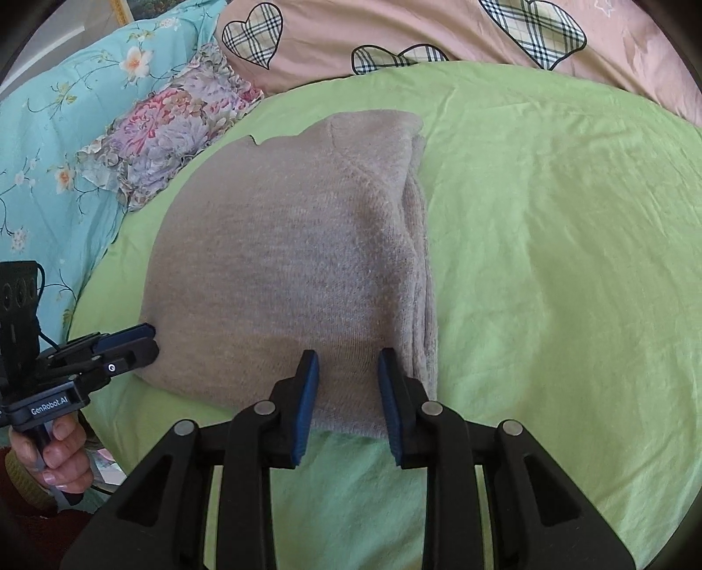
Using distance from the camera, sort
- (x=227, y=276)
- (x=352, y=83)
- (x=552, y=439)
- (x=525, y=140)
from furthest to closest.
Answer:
1. (x=352, y=83)
2. (x=525, y=140)
3. (x=227, y=276)
4. (x=552, y=439)

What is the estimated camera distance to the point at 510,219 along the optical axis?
172 mm

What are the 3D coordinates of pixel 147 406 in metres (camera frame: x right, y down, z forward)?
(-0.155, 0.090, 0.153)

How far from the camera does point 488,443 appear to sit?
6.5 centimetres

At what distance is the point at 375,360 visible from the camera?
12.2cm

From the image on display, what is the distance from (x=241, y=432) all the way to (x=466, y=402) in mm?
101

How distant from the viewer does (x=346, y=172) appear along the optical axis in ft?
0.521

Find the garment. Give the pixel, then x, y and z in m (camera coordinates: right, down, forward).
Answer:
(285, 263), at (-0.035, -0.016, 0.152)

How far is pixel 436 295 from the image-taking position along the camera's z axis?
15.5cm

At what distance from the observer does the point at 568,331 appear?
113 mm

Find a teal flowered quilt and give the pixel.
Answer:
(57, 109)

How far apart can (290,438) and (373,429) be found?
0.176 feet

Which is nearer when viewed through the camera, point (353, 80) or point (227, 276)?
point (227, 276)

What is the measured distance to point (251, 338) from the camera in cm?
14.9

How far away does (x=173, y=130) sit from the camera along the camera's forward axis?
43.6 centimetres

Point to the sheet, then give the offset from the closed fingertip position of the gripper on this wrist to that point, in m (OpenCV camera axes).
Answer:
(548, 263), offset (0.133, -0.055, 0.014)

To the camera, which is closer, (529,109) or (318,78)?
(529,109)

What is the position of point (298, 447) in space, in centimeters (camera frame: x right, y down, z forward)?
(-1.4, 4.6, 6.8)

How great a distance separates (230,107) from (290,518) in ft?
2.522

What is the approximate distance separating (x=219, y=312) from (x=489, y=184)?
0.234 meters
